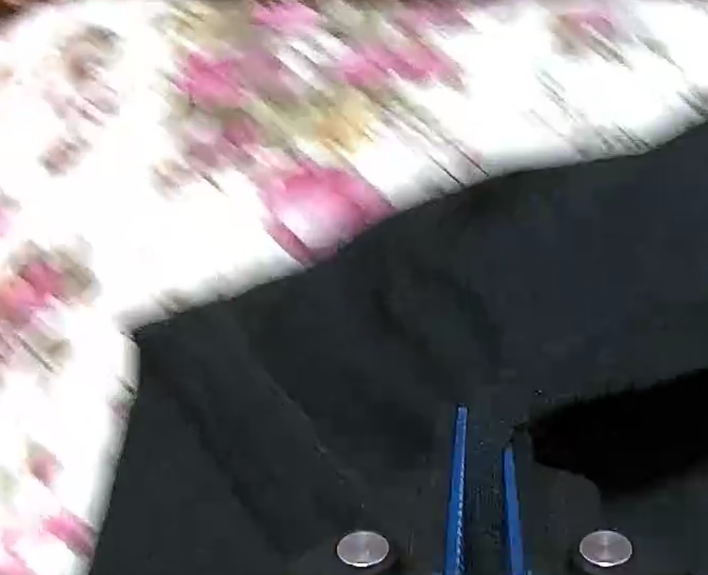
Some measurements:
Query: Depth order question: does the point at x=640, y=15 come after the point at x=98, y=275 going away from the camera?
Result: yes
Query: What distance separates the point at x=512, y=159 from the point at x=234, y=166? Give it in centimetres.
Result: roughly 13.7 centimetres
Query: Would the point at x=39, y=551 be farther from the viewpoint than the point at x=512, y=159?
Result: no
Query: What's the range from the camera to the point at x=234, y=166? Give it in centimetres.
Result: roughly 31.9 centimetres
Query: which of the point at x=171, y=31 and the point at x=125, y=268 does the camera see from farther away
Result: the point at x=171, y=31
